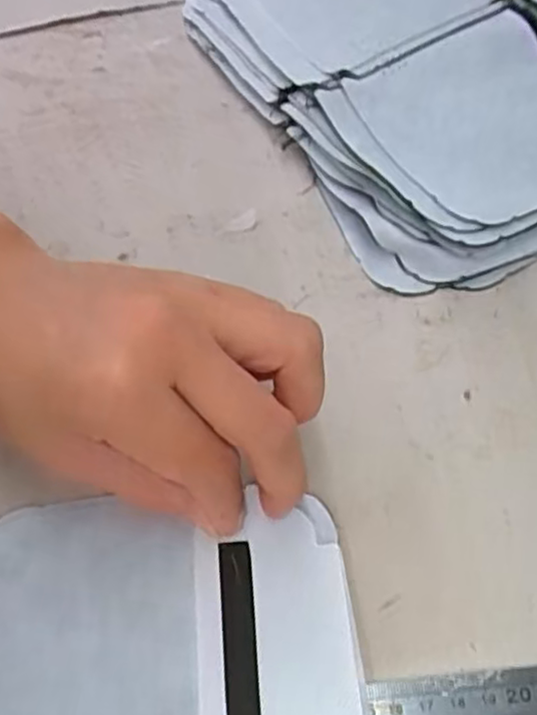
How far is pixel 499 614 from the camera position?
22.4cm

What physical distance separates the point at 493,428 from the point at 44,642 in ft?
0.587

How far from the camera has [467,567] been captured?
9.12 inches

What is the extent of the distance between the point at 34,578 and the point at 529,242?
0.762 ft

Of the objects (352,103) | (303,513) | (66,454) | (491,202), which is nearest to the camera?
(66,454)

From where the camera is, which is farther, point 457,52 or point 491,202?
point 457,52

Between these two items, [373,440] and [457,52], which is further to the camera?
[457,52]

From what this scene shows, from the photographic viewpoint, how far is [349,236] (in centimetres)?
29.7

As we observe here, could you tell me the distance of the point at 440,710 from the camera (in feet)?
0.693

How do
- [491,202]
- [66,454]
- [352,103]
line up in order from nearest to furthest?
[66,454] < [491,202] < [352,103]

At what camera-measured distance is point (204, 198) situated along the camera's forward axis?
0.309 metres

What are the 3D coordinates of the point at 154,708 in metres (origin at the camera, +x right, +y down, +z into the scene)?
(-0.037, 0.114, 0.214)

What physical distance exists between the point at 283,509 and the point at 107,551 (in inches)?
2.59

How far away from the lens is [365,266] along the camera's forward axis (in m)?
0.290

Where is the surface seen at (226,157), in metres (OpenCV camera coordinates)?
(-0.019, -0.093, 0.322)

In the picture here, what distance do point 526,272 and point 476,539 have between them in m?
0.116

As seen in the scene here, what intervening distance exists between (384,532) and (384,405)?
0.161 feet

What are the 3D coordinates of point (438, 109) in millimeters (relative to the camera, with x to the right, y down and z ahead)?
(73, -106, 298)

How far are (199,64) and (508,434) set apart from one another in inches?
9.28

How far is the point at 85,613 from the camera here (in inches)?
9.06

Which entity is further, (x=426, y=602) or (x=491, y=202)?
(x=491, y=202)

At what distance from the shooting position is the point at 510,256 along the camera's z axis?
280 millimetres

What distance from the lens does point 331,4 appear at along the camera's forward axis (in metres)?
0.326
